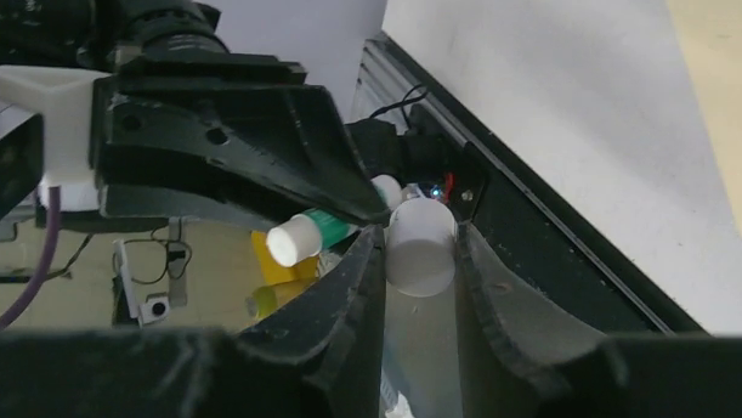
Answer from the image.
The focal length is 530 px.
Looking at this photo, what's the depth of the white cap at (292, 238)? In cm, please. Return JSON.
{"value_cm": 22.2}
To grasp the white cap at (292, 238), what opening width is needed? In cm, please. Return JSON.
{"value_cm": 2.3}
